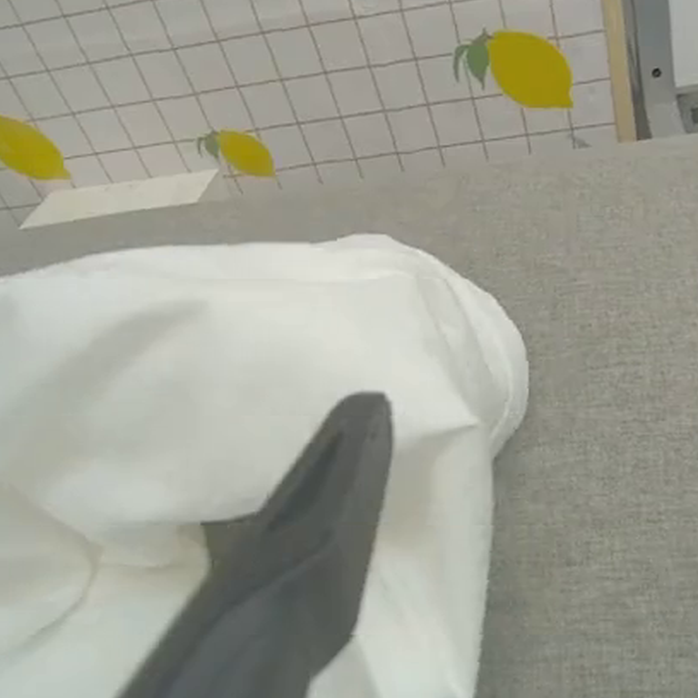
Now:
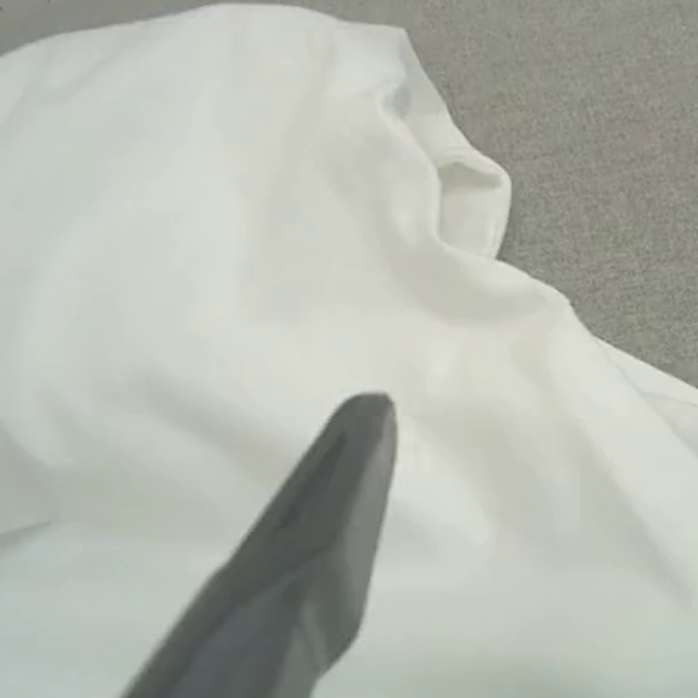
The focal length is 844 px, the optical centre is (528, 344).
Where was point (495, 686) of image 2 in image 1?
out of view
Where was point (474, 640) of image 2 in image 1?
out of view
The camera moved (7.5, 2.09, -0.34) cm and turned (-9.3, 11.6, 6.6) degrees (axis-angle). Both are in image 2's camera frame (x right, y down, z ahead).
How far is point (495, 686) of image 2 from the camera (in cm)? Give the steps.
Same point in image 1: out of view, so can't triangulate
Depth ~ 15.6 cm
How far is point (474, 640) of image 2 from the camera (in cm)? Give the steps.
Same point in image 1: out of view, so can't triangulate
Depth ~ 15.9 cm
